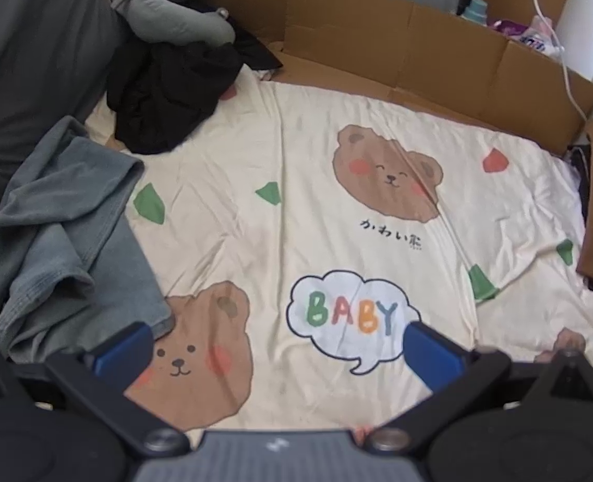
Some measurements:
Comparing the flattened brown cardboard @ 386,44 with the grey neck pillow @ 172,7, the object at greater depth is the flattened brown cardboard.
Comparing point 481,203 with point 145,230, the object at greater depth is point 481,203.
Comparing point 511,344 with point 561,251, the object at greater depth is point 561,251.
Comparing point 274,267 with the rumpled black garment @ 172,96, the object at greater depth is the rumpled black garment @ 172,96.
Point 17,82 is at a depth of 47.8 centimetres.
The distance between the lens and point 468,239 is 60.1 centimetres.
